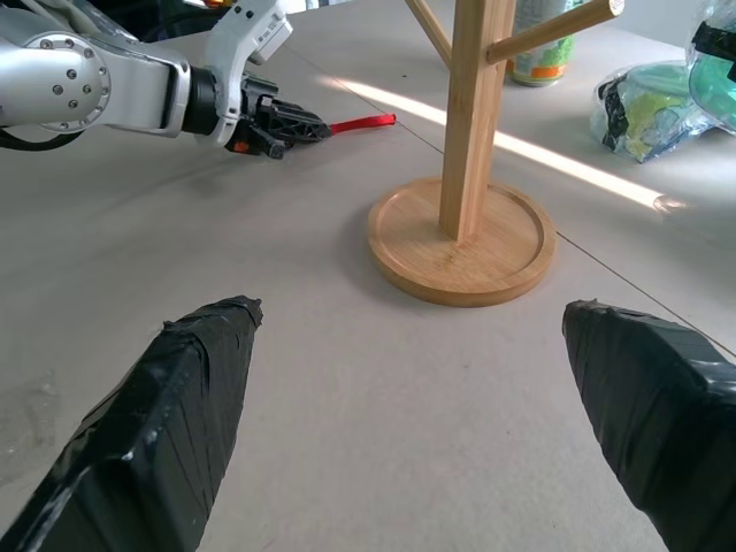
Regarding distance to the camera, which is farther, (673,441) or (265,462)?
(265,462)

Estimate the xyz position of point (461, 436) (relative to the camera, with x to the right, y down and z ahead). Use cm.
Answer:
(4.8, 7.8, 21.7)

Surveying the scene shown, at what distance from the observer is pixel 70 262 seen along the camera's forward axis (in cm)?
32.0

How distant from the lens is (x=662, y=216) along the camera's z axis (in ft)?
1.076

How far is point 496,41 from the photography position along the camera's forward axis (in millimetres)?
226

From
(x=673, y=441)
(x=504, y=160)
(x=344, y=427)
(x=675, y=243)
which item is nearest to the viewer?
(x=673, y=441)

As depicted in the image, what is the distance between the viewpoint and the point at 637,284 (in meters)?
0.280

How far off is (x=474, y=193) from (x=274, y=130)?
0.190m

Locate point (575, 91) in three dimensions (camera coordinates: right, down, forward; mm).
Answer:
(226, -194, 473)

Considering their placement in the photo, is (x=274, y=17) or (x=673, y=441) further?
(x=274, y=17)

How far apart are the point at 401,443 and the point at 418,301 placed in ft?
0.298

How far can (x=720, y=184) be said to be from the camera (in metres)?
0.353

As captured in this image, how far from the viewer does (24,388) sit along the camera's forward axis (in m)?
0.247

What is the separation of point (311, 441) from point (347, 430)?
0.019m

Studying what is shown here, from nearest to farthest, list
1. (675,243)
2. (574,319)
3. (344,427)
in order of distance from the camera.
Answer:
(574,319)
(344,427)
(675,243)

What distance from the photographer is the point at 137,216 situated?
35.5cm

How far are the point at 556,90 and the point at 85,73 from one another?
0.434 m

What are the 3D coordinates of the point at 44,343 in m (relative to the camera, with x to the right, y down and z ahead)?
(-0.190, 0.041, 0.269)

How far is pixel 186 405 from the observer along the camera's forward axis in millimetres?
64

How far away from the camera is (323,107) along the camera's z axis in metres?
0.478

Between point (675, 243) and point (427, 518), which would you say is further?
point (675, 243)

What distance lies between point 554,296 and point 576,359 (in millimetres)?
195

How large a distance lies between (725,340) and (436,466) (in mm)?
179
